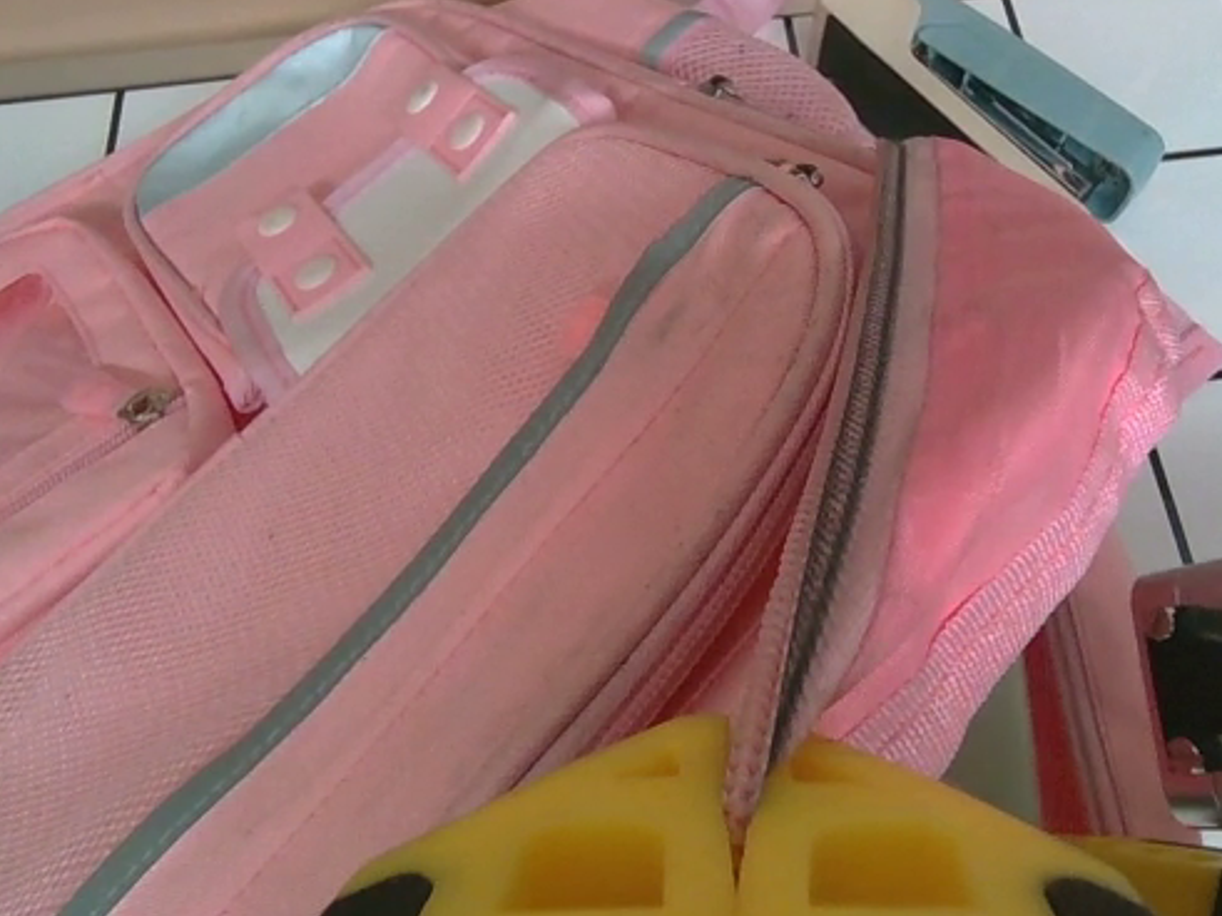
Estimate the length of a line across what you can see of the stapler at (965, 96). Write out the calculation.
True size ~ 14.3 cm
Opposite edges: (820, 6), (1129, 198)
Size in the image = sqrt((1129 - 820)**2 + (198 - 6)**2) = 364 px
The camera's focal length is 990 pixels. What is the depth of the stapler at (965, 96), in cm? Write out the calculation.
Distance from the camera = focal length * true size / size in the image = 990 * 14.3 / 364 = 38.9 cm
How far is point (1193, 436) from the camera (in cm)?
35.7
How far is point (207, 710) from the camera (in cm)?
20.7
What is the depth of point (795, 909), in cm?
6.1
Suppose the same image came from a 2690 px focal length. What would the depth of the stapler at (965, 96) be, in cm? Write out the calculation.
Distance from the camera = focal length * true size / size in the image = 2690 * 14.3 / 364 = 105.7 cm
